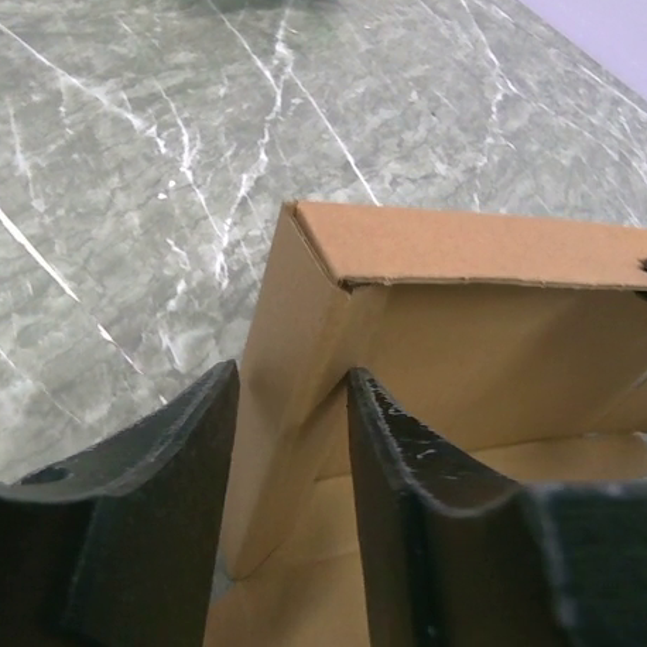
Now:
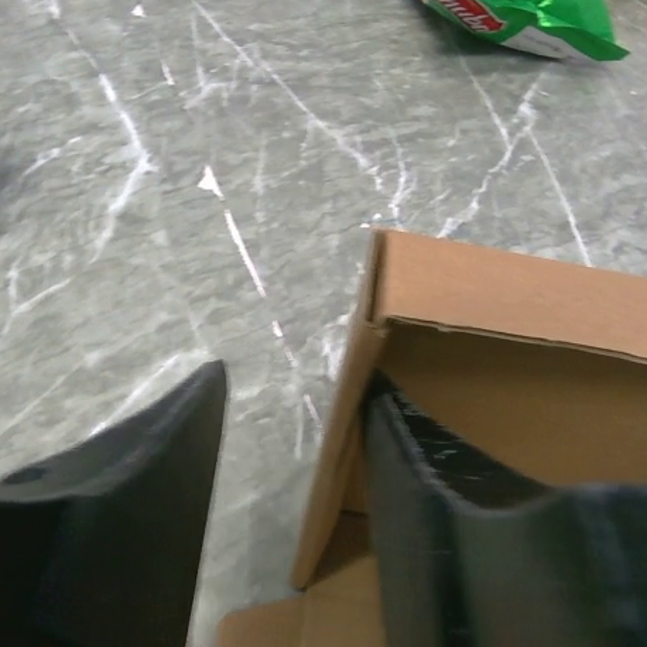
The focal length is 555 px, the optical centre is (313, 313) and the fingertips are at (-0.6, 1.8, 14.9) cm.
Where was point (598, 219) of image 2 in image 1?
[371, 155]
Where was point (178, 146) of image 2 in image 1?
out of view
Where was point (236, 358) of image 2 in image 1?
[70, 377]
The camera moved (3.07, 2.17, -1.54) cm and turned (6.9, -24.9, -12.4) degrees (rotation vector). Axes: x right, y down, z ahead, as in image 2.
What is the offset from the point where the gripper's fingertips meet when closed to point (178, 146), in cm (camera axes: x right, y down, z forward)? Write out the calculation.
Match in image 1: out of view, so can't triangulate
Depth ≈ 32.6 cm
Right of the camera = (x − centre x) × depth / focal length = (178 − 313) × 32.6 / 555 = -7.9 cm
Down from the camera = (y − centre y) × depth / focal length = (146 − 313) × 32.6 / 555 = -9.8 cm
From the fingertips = (right, down, depth) − fingertips = (-7.9, -9.8, 32.6) − (-0.6, 1.8, 14.9) = (-7.3, -11.6, 17.7) cm
Between the fingers? no
